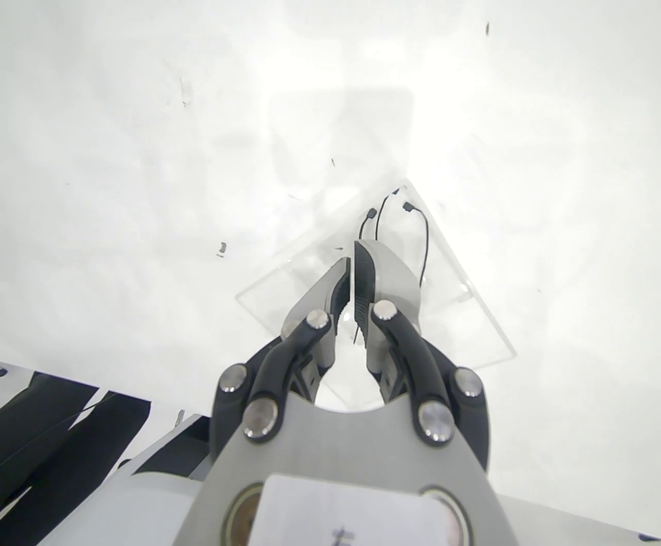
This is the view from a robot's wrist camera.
Measured in 3D, the distance from point <601, 133> to point <129, 400> is 46.6in.
From the camera's viewpoint, the closer of point <515, 68> and point <145, 435> is point <515, 68>.
The Euclidean distance from point <515, 68> to point <145, 435> measures 91.4in.
The camera depth at point <129, 400> is 29.8in.
distance from point <371, 13> to point <273, 348> is roughly 5.2in
